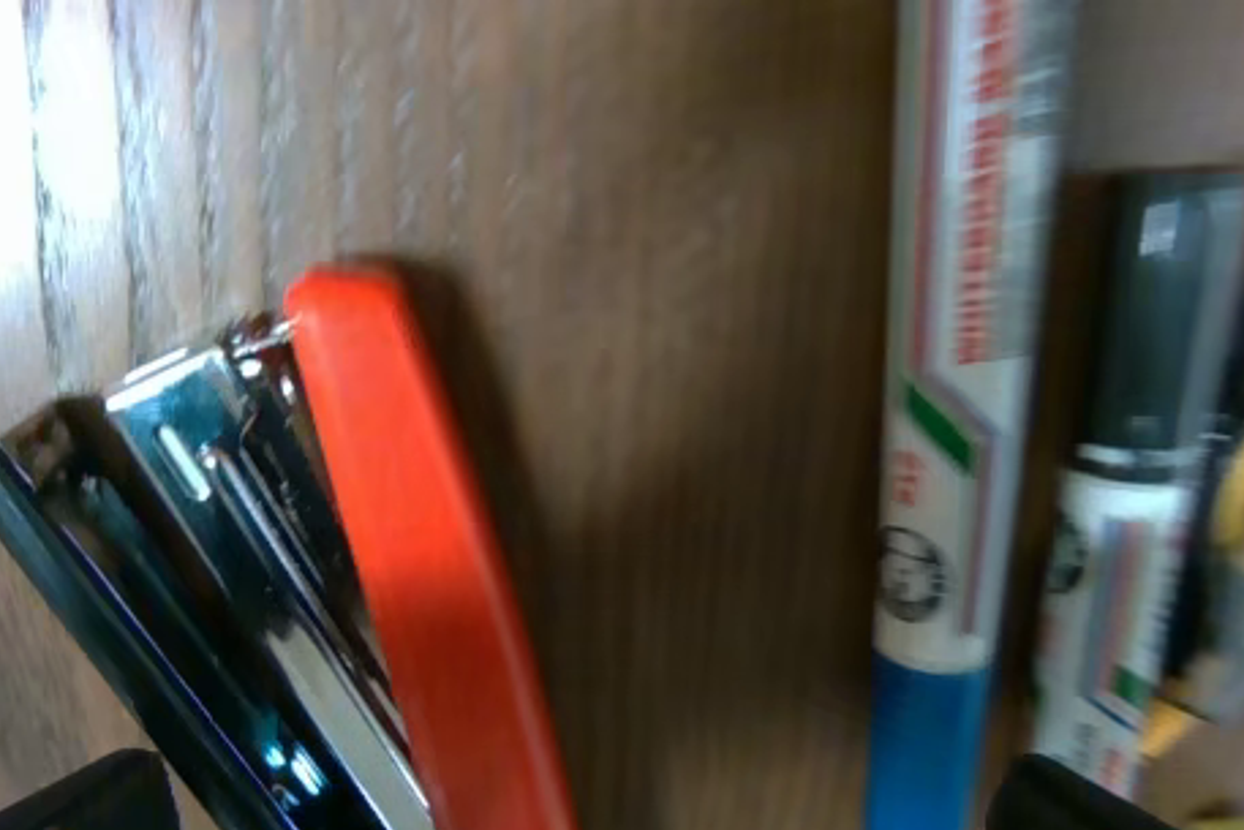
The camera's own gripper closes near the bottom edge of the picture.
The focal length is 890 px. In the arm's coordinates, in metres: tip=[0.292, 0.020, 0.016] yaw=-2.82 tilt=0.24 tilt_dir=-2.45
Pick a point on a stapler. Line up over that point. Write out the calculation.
Stapler: at (230, 504)
Where the gripper would land: (546, 750)
Error right in the picture ~ -0.032 m
Error up in the picture ~ 0.032 m
Picture right, in the arm's axes = (cos(yaw), sin(yaw)) = (cos(-2.82), sin(-2.82)) = (-0.949, -0.316)
Picture up, in the arm's axes = (-sin(yaw), cos(yaw)) = (0.316, -0.949)
Move = error right * picture right + error up * picture up = -0.032 * (-0.949, -0.316) + 0.032 * (0.316, -0.949) = (0.040, -0.020) m
New position = tip + move = (0.292, 0.020) + (0.040, -0.020) = (0.332, 0.000) m
Distance to move = sqrt(0.040**2 + (-0.020)**2) = 0.045 m
Lined up before the move (within 0.02 m)? 0.045 >= 0.02, so no
